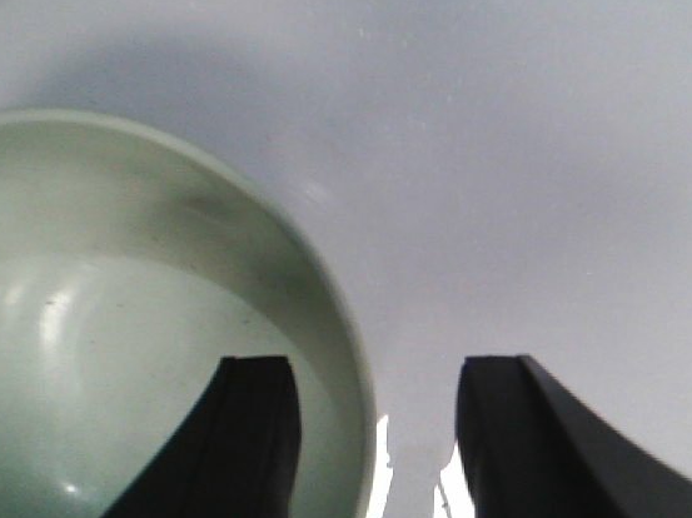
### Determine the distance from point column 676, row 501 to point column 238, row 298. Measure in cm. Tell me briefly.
roughly 12.4 centimetres

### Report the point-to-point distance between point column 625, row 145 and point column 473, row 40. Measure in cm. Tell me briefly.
Around 5.2 centimetres.

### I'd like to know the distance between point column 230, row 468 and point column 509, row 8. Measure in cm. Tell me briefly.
It comes to 14.5 centimetres.

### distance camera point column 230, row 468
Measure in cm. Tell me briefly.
Approximately 8.3 centimetres.

